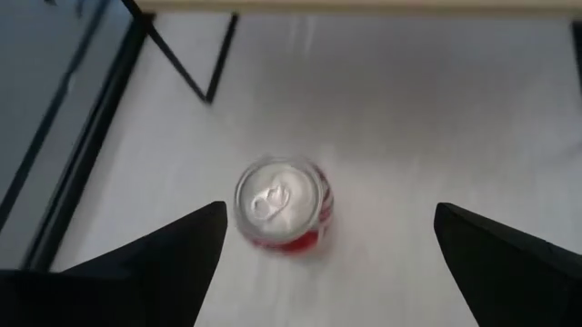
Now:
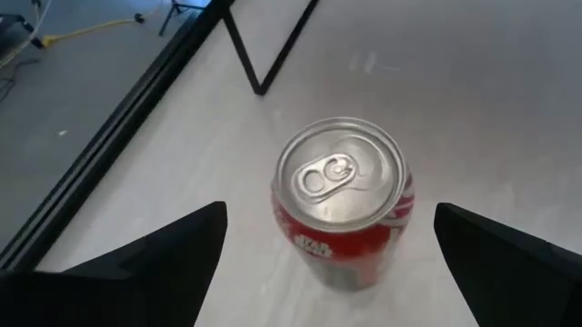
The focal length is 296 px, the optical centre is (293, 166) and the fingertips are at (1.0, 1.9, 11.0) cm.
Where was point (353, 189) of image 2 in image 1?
[289, 209]
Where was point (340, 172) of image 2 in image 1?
[278, 198]
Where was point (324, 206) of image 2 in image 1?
[272, 223]
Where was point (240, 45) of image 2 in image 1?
[173, 58]
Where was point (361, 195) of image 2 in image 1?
[295, 212]
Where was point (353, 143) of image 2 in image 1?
[284, 176]
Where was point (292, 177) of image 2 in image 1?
[246, 204]
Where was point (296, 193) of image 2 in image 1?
[251, 217]
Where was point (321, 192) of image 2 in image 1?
[268, 214]
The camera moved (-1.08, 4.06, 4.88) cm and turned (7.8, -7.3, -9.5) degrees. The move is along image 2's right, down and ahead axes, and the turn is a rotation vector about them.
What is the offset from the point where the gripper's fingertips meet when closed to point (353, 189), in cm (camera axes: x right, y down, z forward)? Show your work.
Match in image 1: (289, 209)
Lens distortion: small
With the camera's turn undone = (289, 209) rotated by (-7.8, 7.3, 9.5) degrees = (316, 253)
Parallax in y = 253 - 189 = 64 px
Pixels from centre = 253 - 166 = 87 px
Depth = (focal length * move down - pixels from centre * move ahead) / parallax = (296 * 4.06 - 87 * 4.88) / 64 = (1201.76 - 424.56) / 64 = 777.2 / 64 = 12.1 cm
Right of the camera = (x - centre x) * depth / focal length = (353 - 293) * 12.1 / 296 = 2.5 cm
Down from the camera = (y - centre y) * depth / focal length = (189 - 166) * 12.1 / 296 = 0.9 cm
Offset = (right, down, depth) - fingertips = (2.5, 0.9, 12.1) - (1.0, 1.9, 11.0) = (1.5, -1.0, 1.1) cm
Is that point where the fingertips would close? maybe
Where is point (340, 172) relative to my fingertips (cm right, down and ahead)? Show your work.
Match in image 1: (278, 198)
Lens distortion: small
With the camera's turn undone = (278, 198) rotated by (-7.8, 7.3, 9.5) degrees = (307, 240)
Parallax in y = 240 - 172 = 68 px
Pixels from centre = 240 - 166 = 74 px
Depth = (focal length * move down - pixels from centre * move ahead) / parallax = (296 * 4.06 - 74 * 4.88) / 68 = (1201.76 - 361.12) / 68 = 840.64 / 68 = 12.4 cm
Right of the camera = (x - centre x) * depth / focal length = (340 - 293) * 12.4 / 296 = 2.0 cm
Down from the camera = (y - centre y) * depth / focal length = (172 - 166) * 12.4 / 296 = 0.3 cm
Offset = (right, down, depth) - fingertips = (2.0, 0.3, 12.4) - (1.0, 1.9, 11.0) = (1.0, -1.6, 1.4) cm
Is that point where the fingertips would close? no
